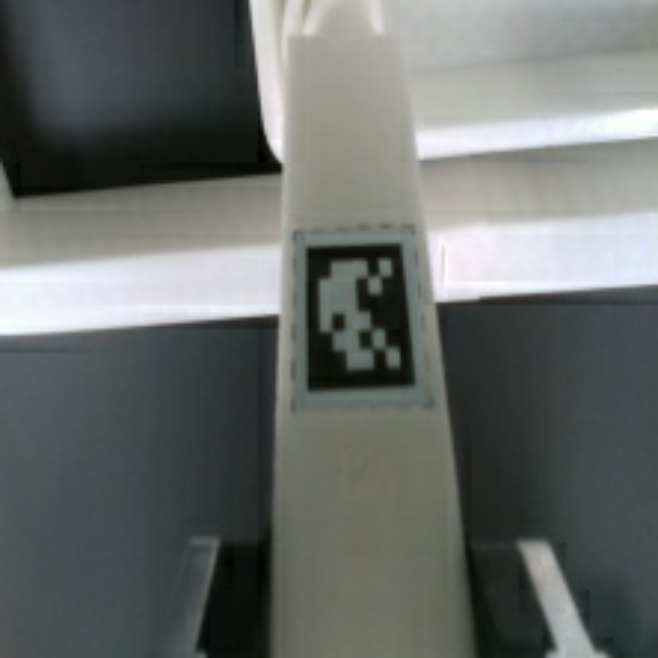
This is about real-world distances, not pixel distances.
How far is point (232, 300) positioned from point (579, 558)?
25.5 centimetres

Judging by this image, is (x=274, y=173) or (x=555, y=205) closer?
(x=555, y=205)

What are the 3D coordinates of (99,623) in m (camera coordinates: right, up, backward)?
(-0.170, -0.123, -0.350)

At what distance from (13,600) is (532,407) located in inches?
14.17

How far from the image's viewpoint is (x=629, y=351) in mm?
241

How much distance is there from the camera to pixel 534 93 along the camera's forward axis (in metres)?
0.18

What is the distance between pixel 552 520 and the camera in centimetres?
29.5

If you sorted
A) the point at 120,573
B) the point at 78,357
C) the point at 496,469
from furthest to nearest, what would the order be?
the point at 120,573, the point at 496,469, the point at 78,357

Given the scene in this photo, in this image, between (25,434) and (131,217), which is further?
(25,434)

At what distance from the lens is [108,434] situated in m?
0.27

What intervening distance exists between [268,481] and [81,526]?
0.409 feet

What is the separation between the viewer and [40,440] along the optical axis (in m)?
0.27

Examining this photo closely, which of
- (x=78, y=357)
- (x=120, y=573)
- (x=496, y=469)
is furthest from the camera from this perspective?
(x=120, y=573)

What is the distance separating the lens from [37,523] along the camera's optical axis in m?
0.30

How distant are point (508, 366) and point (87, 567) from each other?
281 mm

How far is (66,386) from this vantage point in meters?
0.26

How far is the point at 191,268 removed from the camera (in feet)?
0.61

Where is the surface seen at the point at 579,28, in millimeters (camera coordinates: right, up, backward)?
(95, 65, -178)

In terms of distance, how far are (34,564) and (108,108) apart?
0.22m

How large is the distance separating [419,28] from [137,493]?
224mm

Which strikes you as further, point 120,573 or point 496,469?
point 120,573

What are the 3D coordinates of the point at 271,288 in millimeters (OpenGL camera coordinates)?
(-23, 9, -189)

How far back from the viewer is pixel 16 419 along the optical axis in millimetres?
266
